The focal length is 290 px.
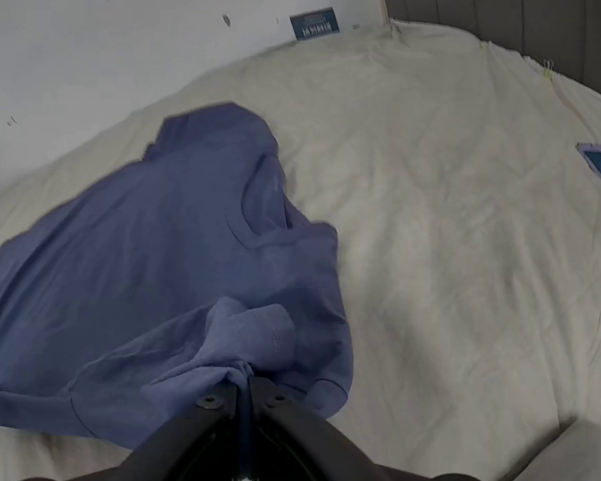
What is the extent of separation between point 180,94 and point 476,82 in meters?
0.815

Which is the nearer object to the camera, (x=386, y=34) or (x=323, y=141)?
(x=323, y=141)

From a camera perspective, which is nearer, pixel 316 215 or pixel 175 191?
pixel 316 215

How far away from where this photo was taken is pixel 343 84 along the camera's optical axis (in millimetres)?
499

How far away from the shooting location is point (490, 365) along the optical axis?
0.557 feet

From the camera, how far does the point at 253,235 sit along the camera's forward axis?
0.277 meters

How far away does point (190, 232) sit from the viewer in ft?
1.004

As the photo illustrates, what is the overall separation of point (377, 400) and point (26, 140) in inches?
57.87

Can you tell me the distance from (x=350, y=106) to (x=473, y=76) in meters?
0.260

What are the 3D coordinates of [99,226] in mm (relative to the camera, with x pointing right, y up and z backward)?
(-298, 25, -364)

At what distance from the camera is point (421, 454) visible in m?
0.145

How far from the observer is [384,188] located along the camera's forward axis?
0.298m

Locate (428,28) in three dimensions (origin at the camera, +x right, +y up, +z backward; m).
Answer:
(0.377, 0.573, -0.624)

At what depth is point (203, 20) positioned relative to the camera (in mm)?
811

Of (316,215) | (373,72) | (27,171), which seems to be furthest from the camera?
(27,171)

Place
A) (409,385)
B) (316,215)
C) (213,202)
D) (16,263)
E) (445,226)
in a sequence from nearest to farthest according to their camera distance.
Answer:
(409,385)
(445,226)
(316,215)
(213,202)
(16,263)

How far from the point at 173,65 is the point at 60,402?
1.099 metres

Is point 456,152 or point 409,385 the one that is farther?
point 456,152

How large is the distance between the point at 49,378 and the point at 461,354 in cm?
38.5

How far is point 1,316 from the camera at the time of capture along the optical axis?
0.899 ft

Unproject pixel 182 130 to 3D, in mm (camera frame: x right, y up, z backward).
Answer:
(-202, 200, -464)

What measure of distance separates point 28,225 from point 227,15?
3.073ft

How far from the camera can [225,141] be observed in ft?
1.385
